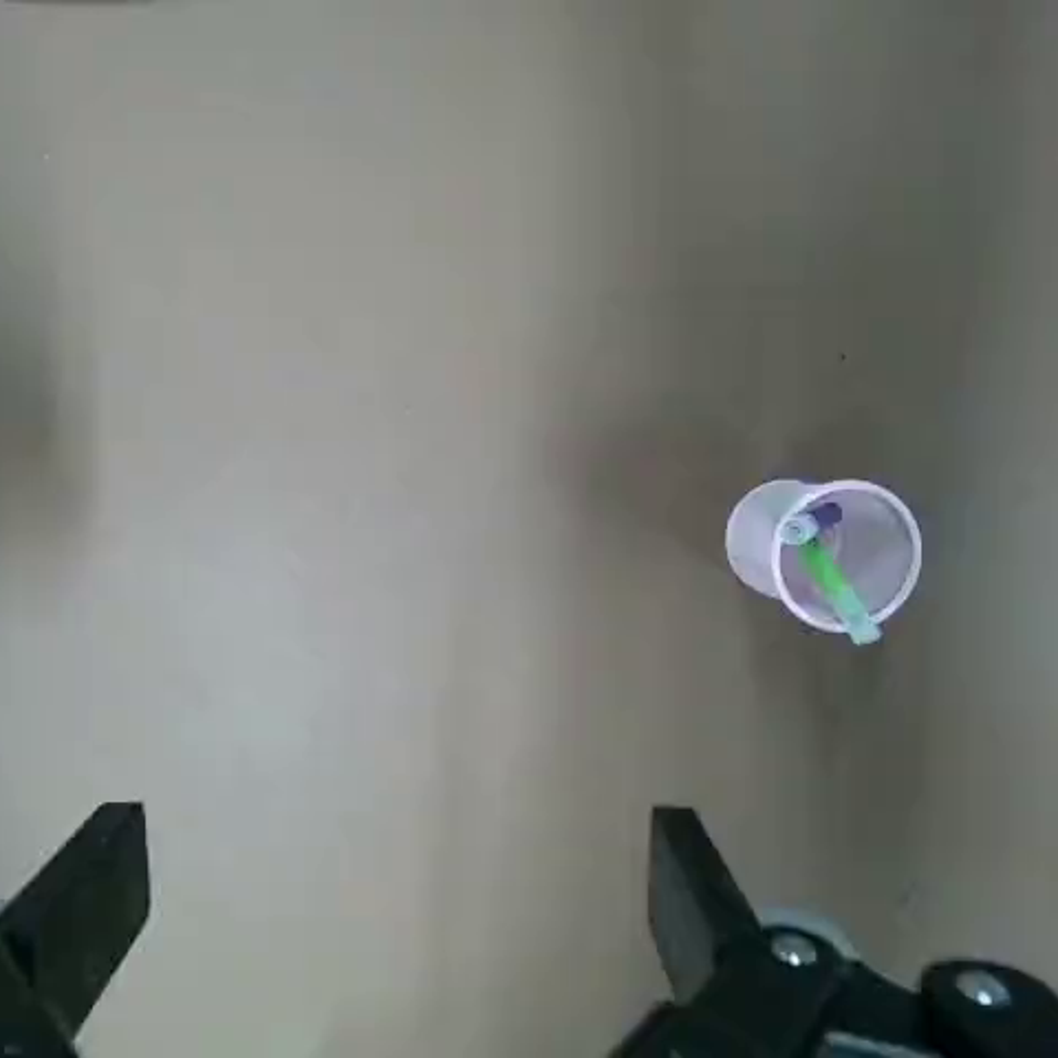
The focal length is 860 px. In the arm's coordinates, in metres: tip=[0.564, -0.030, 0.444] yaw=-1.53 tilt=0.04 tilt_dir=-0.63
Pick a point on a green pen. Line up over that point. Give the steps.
Green pen: at (836, 585)
Where the gripper would land: (433, 551)
Error right in the image ≈ 0.242 m
Error up in the image ≈ -0.011 m
Image right, in the arm's axes = (cos(yaw), sin(yaw)) = (cos(-1.53), sin(-1.53)) = (0.041, -0.999)
Image up, in the arm's axes = (-sin(yaw), cos(yaw)) = (0.999, 0.041)
Move = error right × image right + error up × image up = 0.242 × (0.041, -0.999) + (-0.011) × (0.999, 0.041) = (-0.001, -0.242) m
Goal = tip + move = (0.564, -0.030) + (-0.001, -0.242) = (0.563, -0.272) m
Distance to move = √((-0.001)² + (-0.242)²) = 0.242 m
Lined up to begin with (within 0.02 m)? 0.242 ≥ 0.02, so no
